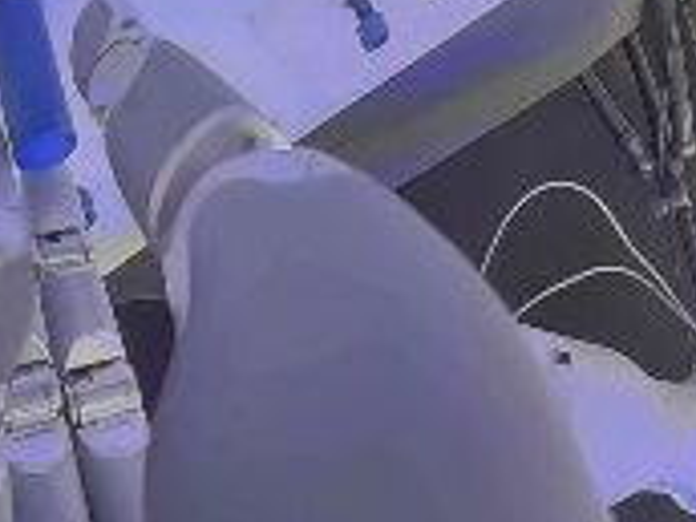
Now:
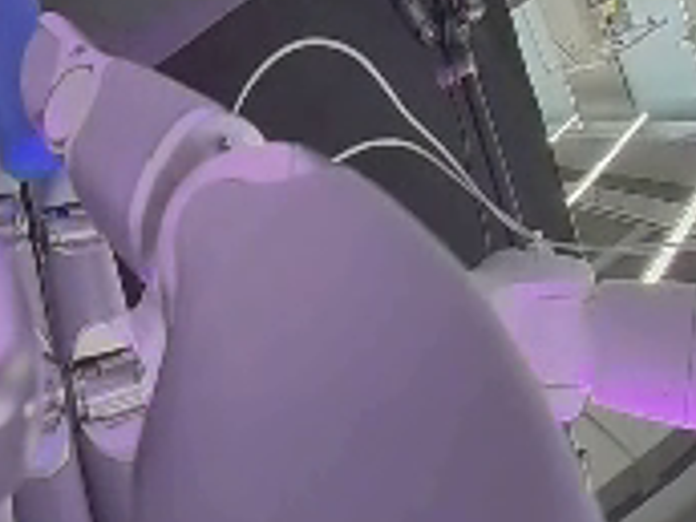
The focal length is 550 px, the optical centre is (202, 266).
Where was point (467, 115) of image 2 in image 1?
[678, 242]
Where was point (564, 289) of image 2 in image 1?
out of view
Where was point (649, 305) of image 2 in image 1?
out of view
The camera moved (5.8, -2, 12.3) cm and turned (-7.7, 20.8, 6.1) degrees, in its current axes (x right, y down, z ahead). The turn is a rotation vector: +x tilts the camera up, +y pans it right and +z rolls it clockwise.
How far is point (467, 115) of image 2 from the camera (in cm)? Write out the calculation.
Match in image 1: (678, 242)
Lens distortion: too large to triangulate
Depth by eye ≈ 62.4 cm
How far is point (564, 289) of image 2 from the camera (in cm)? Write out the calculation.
Match in image 1: out of view, so can't triangulate
Depth by eye ≈ 38.4 cm
